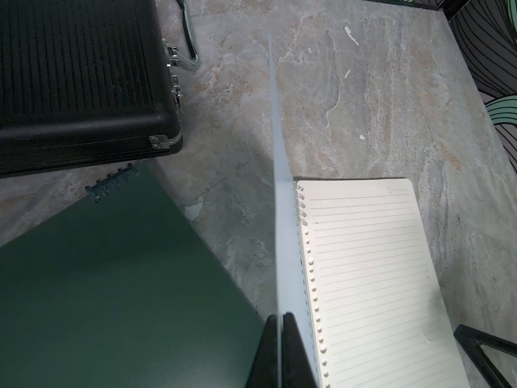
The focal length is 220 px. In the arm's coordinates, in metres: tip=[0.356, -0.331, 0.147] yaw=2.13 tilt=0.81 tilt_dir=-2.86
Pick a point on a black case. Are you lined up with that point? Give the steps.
Black case: at (76, 100)
Where the gripper would land if it went straight down: (244, 291)
Error right in the picture ≈ -0.141 m
Error up in the picture ≈ 0.135 m
Picture right, in the arm's axes = (cos(yaw), sin(yaw)) = (cos(2.13), sin(2.13)) = (-0.531, 0.848)
Picture up, in the arm's axes = (-sin(yaw), cos(yaw)) = (-0.848, -0.531)
Move = error right × picture right + error up × picture up = -0.141 × (-0.531, 0.848) + 0.135 × (-0.848, -0.531) = (-0.040, -0.191) m
Goal = tip + move = (0.356, -0.331) + (-0.040, -0.191) = (0.316, -0.522) m
Length of the move = √((-0.040)² + (-0.191)²) = 0.195 m
Lined up (within 0.02 m)? 0.195 ≥ 0.02, so no
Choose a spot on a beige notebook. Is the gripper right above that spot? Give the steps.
Beige notebook: at (382, 333)
Where the gripper would land if it went straight down: (244, 291)
Error right in the picture ≈ 0.157 m
Error up in the picture ≈ -0.045 m
Picture right, in the arm's axes = (cos(yaw), sin(yaw)) = (cos(2.13), sin(2.13)) = (-0.531, 0.848)
Picture up, in the arm's axes = (-sin(yaw), cos(yaw)) = (-0.848, -0.531)
Move = error right × picture right + error up × picture up = 0.157 × (-0.531, 0.848) + (-0.045) × (-0.848, -0.531) = (-0.045, 0.157) m
Goal = tip + move = (0.356, -0.331) + (-0.045, 0.157) = (0.311, -0.174) m
Length of the move = √((-0.045)² + 0.157²) = 0.163 m
Lined up (within 0.02 m)? 0.163 ≥ 0.02, so no
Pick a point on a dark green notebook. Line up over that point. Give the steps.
Dark green notebook: at (109, 302)
Where the gripper would land if it went straight down: (244, 291)
Error right in the picture ≈ -0.115 m
Error up in the picture ≈ -0.005 m
Picture right, in the arm's axes = (cos(yaw), sin(yaw)) = (cos(2.13), sin(2.13)) = (-0.531, 0.848)
Picture up, in the arm's axes = (-sin(yaw), cos(yaw)) = (-0.848, -0.531)
Move = error right × picture right + error up × picture up = -0.115 × (-0.531, 0.848) + (-0.005) × (-0.848, -0.531) = (0.065, -0.095) m
Goal = tip + move = (0.356, -0.331) + (0.065, -0.095) = (0.421, -0.426) m
Length of the move = √(0.065² + (-0.095)²) = 0.115 m
Already lined up (within 0.02 m)? 0.115 ≥ 0.02, so no
